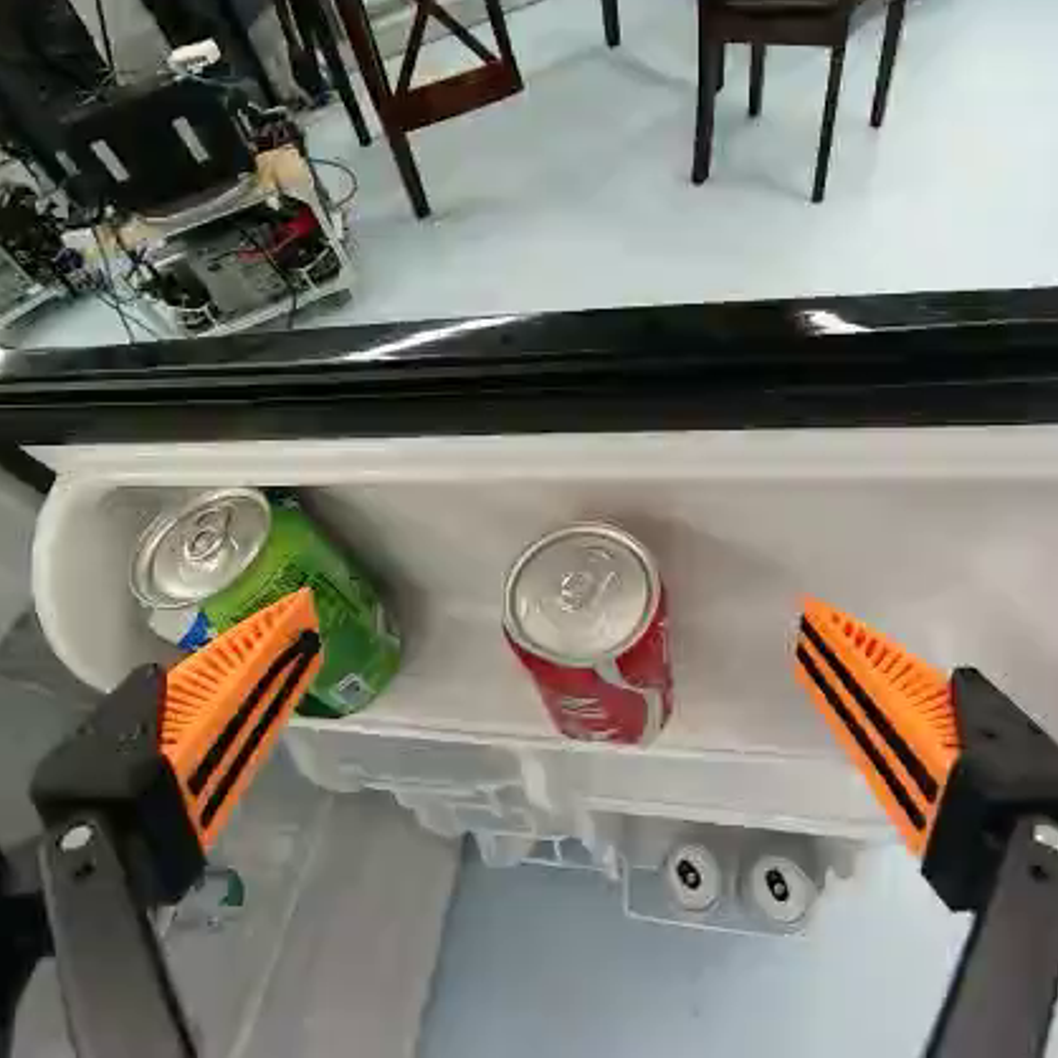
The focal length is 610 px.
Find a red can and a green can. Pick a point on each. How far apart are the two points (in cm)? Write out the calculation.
Red can: at (583, 596), depth ≈ 20.1 cm
Green can: at (224, 553), depth ≈ 21.8 cm
Offset in the image plane ≈ 13.0 cm
Depth offset = 21.8 - 20.1 = 1.7 cm
Straight-line distance = sqrt(offset in the image plane^2 + depth offset^2) = sqrt(13.0^2 + 1.7^2) = 13.1 cm
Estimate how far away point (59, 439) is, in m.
0.23
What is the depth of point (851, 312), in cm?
15.6
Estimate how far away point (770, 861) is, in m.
0.57
